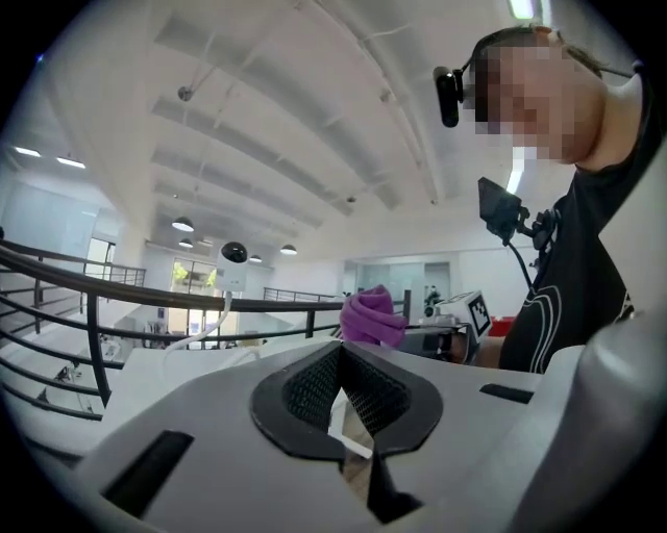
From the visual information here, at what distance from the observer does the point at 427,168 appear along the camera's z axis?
2550 mm

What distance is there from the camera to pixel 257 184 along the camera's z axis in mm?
3858

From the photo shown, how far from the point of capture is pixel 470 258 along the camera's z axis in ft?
9.969

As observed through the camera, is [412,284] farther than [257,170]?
Yes

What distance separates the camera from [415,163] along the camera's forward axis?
2.570m

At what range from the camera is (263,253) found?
7.664m

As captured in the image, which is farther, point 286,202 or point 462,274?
point 286,202

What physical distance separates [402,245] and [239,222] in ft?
19.191

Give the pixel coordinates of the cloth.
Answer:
(370, 316)

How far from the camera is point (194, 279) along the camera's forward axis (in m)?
6.131

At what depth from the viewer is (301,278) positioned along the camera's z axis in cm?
690.6

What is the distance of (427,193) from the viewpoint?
3262mm

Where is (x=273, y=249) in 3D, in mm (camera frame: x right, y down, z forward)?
(-3443, -775, 7940)

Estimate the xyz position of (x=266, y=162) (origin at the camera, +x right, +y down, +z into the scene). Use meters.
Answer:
(-1.592, -2.225, 2.934)

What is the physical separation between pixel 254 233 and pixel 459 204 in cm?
736.3

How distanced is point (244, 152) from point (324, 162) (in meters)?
1.724

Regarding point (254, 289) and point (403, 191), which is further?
point (254, 289)

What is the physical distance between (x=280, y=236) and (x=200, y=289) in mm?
4986
